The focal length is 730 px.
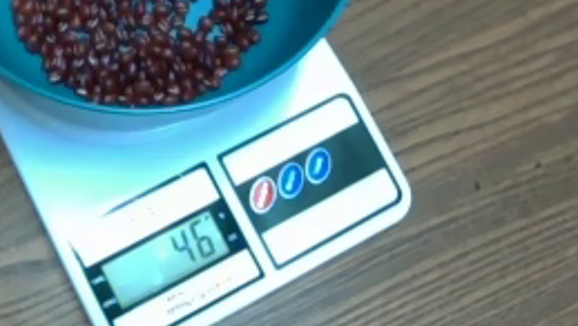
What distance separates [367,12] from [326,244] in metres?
0.13

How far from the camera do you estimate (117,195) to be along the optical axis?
30.9cm

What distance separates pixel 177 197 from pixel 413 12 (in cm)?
16.2

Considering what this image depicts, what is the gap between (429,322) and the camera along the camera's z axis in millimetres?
346

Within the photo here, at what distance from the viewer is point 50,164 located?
1.002 feet

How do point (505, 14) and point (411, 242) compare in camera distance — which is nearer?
point (411, 242)

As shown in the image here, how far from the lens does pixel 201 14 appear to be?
0.32m

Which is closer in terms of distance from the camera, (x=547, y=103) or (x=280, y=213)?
(x=280, y=213)

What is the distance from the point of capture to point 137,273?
0.31 metres

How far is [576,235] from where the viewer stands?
1.222 ft

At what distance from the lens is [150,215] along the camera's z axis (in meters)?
0.31

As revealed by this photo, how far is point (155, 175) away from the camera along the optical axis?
1.030ft

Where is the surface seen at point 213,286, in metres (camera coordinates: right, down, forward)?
(-0.034, 0.053, 0.314)

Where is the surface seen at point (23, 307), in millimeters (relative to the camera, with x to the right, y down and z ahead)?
(-117, 64, 308)

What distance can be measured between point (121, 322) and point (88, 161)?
70mm

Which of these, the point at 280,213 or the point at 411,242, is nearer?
the point at 280,213

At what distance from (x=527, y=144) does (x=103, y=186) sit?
209 millimetres

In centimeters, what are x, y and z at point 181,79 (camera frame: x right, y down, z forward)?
(-4.6, -3.5, 30.4)

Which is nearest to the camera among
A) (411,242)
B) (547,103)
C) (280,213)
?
(280,213)

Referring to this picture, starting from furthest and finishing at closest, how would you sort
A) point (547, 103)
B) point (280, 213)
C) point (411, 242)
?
1. point (547, 103)
2. point (411, 242)
3. point (280, 213)

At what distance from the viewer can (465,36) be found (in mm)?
388

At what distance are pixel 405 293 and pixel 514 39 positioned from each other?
14.6 cm

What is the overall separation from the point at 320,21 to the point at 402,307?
14.3 centimetres
